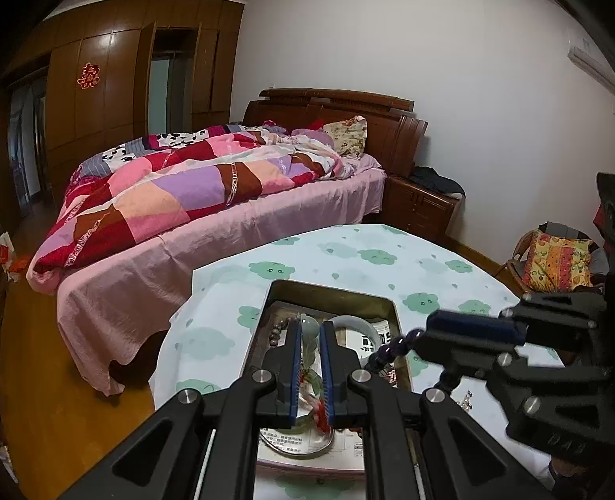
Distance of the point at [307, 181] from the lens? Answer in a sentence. The camera sees the point at [307, 181] at a depth of 1.20 m.
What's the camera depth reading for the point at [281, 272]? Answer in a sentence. From where the picture was taken, the point at [281, 272] is about 0.35 m away.
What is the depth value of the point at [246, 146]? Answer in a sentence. The z-distance from the camera to the point at [246, 146] is 1.23 m.
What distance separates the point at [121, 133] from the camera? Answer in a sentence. From the viewpoint of this photo, the point at [121, 133] is 1.98 m away.
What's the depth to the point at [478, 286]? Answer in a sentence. The camera is separated from the point at [478, 286] by 0.37 m.
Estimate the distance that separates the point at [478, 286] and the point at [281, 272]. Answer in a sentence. The segment joining the point at [478, 286] and the point at [281, 272] has a length of 0.36 m.
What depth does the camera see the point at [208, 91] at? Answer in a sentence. Looking through the camera, the point at [208, 91] is about 2.55 m away.
